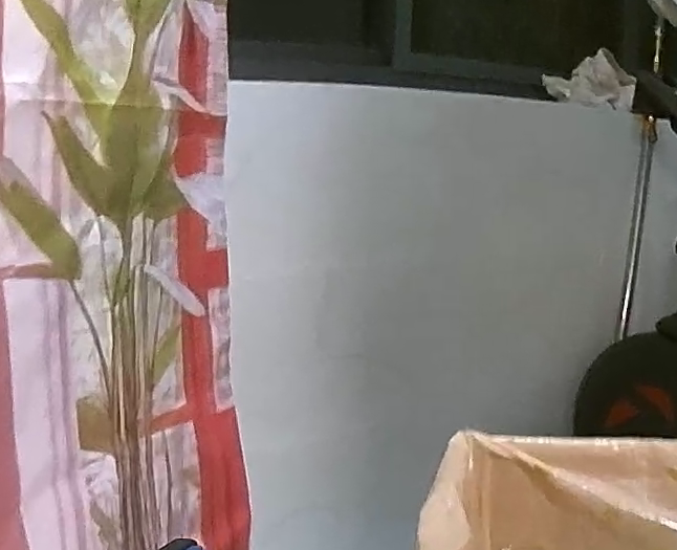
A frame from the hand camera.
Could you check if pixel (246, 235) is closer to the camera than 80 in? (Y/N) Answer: Y
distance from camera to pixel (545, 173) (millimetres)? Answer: approximately 1599 mm
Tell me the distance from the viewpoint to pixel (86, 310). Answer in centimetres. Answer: approximately 66.7 cm
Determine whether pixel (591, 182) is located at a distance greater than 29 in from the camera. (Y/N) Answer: Y
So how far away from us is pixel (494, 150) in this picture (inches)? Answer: approximately 59.7 in
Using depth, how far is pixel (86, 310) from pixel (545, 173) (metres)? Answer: approximately 1.165 m
